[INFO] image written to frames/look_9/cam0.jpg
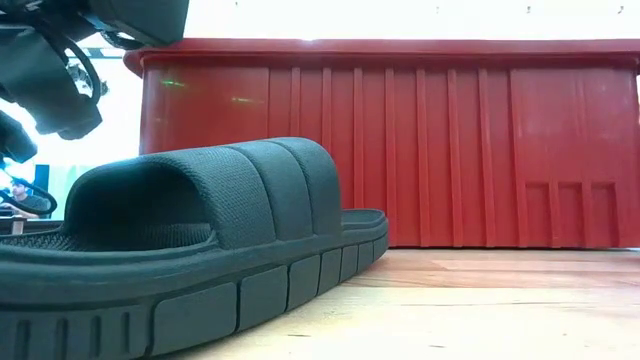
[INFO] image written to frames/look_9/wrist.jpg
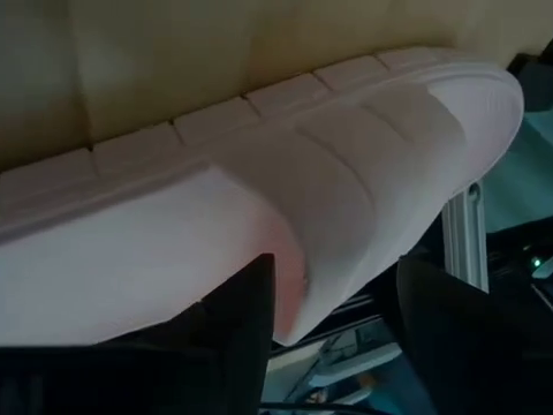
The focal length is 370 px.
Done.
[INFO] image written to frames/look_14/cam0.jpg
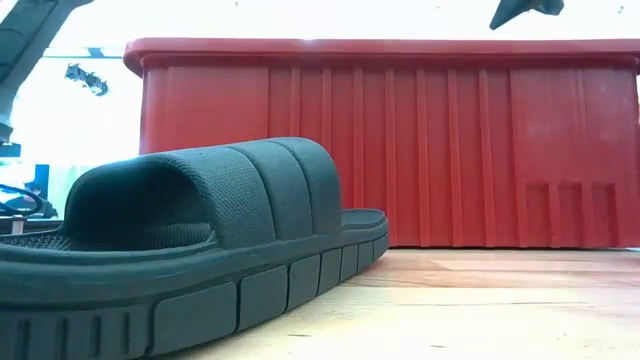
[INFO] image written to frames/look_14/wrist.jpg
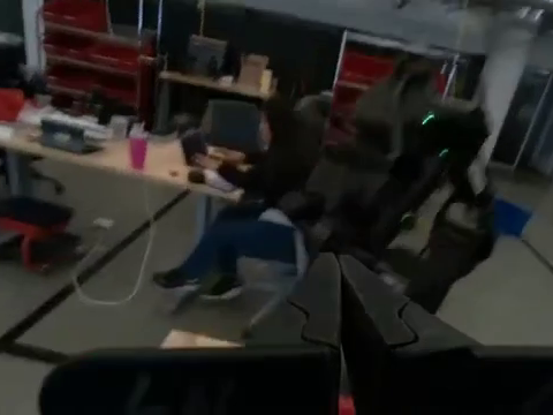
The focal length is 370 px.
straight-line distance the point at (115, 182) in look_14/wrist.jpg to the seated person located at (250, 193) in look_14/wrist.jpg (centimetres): 233.6
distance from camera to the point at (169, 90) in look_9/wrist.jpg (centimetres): 11.0
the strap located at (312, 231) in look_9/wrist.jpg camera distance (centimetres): 10.0
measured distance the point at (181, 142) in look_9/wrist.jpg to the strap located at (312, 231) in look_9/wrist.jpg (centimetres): 4.4
